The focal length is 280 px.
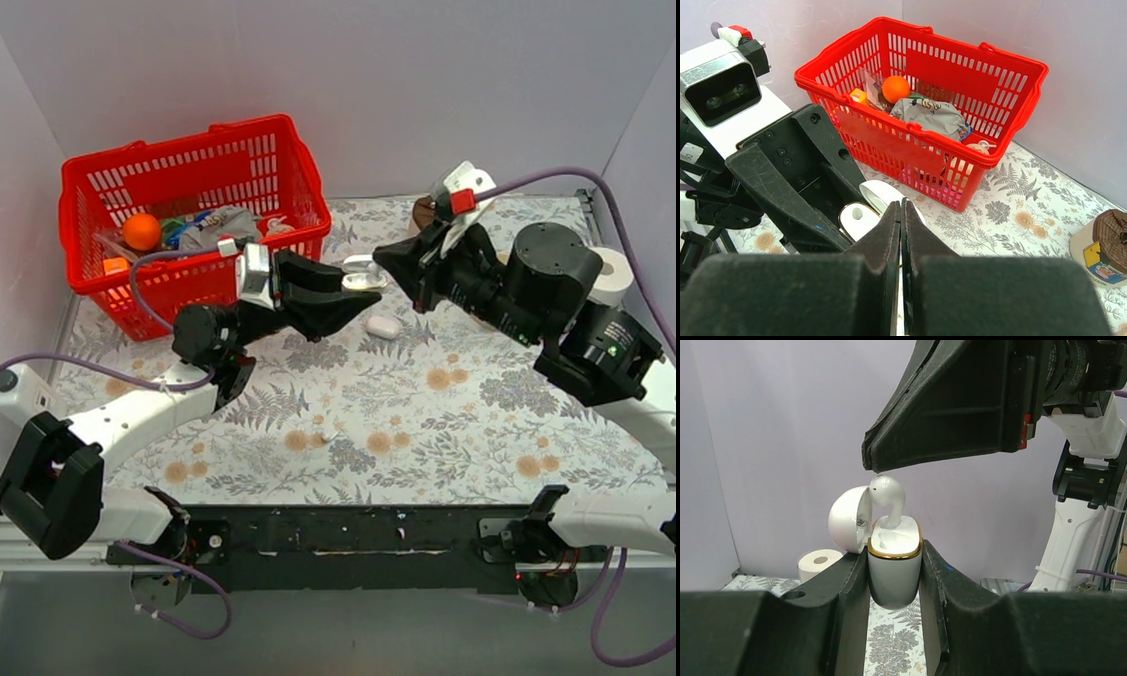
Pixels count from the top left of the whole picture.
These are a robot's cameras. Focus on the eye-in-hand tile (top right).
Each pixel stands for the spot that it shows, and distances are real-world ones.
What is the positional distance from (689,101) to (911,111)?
1.575 ft

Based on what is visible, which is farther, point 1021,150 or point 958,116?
point 1021,150

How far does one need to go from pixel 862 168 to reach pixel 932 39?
0.36 meters

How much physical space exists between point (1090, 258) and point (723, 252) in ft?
2.40

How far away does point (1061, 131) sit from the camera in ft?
2.23

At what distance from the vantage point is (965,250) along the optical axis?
58.8 centimetres

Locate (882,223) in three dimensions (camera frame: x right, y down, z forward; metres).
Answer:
(-0.008, 0.021, 0.107)

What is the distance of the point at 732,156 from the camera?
0.17 m

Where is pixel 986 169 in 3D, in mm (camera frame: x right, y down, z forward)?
(131, 2, 443)

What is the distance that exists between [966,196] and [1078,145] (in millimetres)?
329

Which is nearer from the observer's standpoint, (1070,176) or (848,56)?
(848,56)

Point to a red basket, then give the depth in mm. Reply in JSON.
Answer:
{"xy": [1000, 74], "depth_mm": 646}

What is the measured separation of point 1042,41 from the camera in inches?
23.85

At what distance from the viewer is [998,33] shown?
67.4 cm

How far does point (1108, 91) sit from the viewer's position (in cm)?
55.8

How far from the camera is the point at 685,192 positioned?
27.8cm

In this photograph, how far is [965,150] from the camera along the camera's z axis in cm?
43.9
